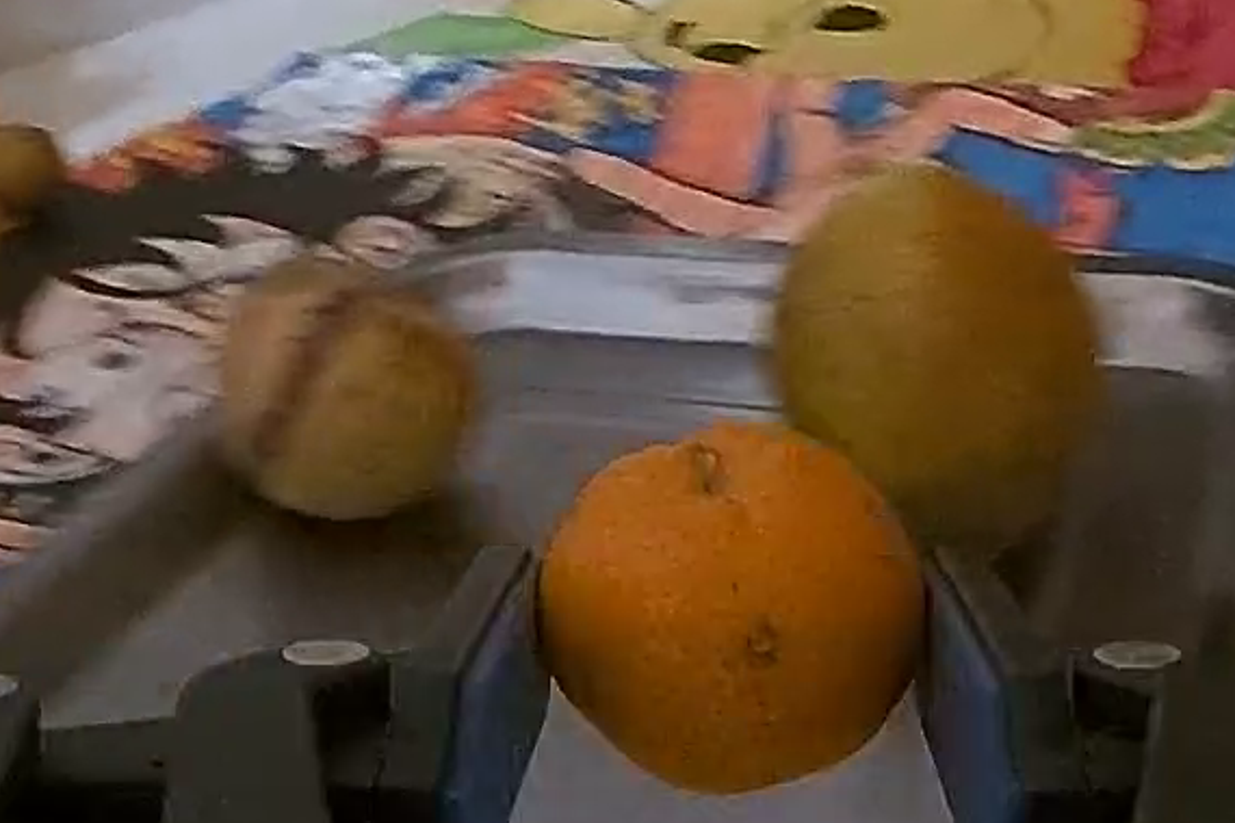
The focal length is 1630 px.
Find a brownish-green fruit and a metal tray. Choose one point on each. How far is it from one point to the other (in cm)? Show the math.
Brownish-green fruit: pixel (934, 334), depth ≈ 23.5 cm
Metal tray: pixel (1201, 501), depth ≈ 24.6 cm
Gap across the image ≈ 5.3 cm
Depth gap = 24.6 - 23.5 = 1.1 cm
Distance = √(gap across the image² + depth gap²) = √(5.3² + 1.1²) = 5.4 cm
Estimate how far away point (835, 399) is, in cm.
23.8
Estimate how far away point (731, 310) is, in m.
0.321
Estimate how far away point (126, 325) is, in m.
0.345
